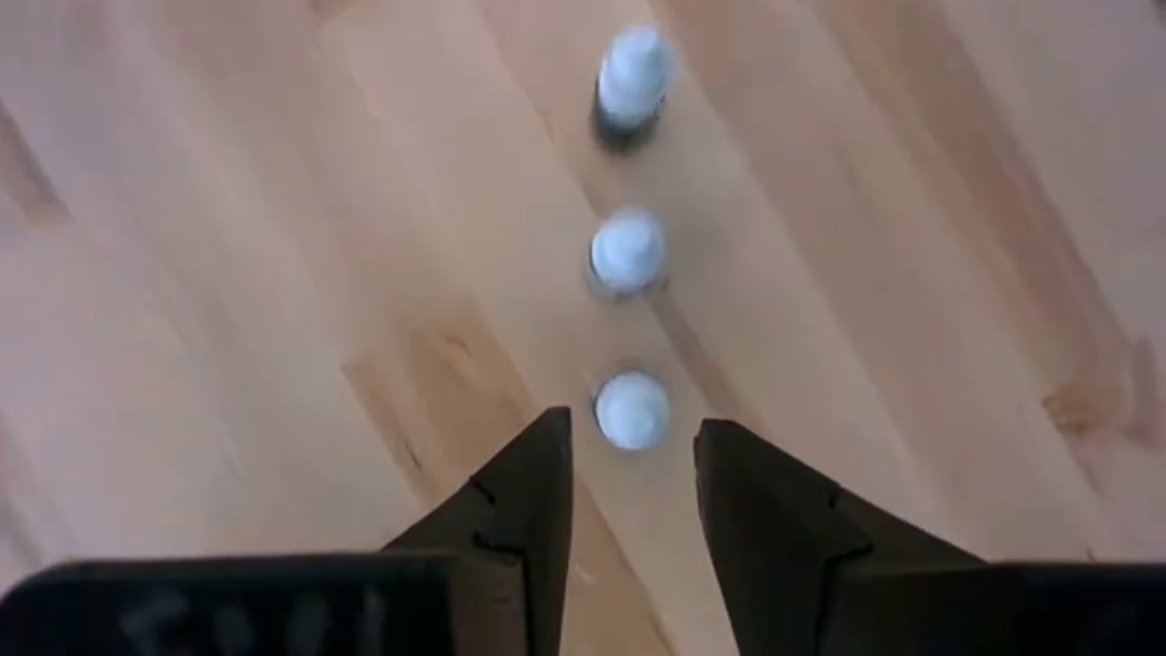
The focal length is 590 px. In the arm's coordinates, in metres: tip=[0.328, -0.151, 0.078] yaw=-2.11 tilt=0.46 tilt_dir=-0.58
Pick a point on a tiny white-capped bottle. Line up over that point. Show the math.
Tiny white-capped bottle: pixel (633, 409)
Spot straight below the gripper: (630, 430)
Offset right in the image ≈ 0.001 m
Offset up in the image ≈ 0.005 m
Image right, in the arm's axes = (cos(yaw), sin(yaw)) = (cos(-2.11), sin(-2.11)) = (-0.513, -0.858)
Image up, in the arm's axes = (-sin(yaw), cos(yaw)) = (0.858, -0.513)
Move = offset right × image right + offset up × image up = 0.001 × (-0.513, -0.858) + 0.005 × (0.858, -0.513) = (0.004, -0.003) m
Target = tip + move = (0.328, -0.151) + (0.004, -0.003) = (0.332, -0.154) m
Length of the move = √(0.004² + (-0.003)²) = 0.005 m
Lined up before the move (within 0.02 m)? 0.005 < 0.02, so yes
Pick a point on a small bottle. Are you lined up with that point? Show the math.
Small bottle: pixel (638, 64)
Spot straight below the gripper: (630, 430)
Offset right in the image ≈ 0.001 m
Offset up in the image ≈ 0.084 m
Image right, in the arm's axes = (cos(yaw), sin(yaw)) = (cos(-2.11), sin(-2.11)) = (-0.513, -0.858)
Image up, in the arm's axes = (-sin(yaw), cos(yaw)) = (0.858, -0.513)
Move = offset right × image right + offset up × image up = 0.001 × (-0.513, -0.858) + 0.084 × (0.858, -0.513) = (0.072, -0.044) m
Target = tip + move = (0.328, -0.151) + (0.072, -0.044) = (0.400, -0.195) m
Length of the move = √(0.072² + (-0.044)²) = 0.084 m
Lined up (within 0.02 m)? 0.084 ≥ 0.02, so no
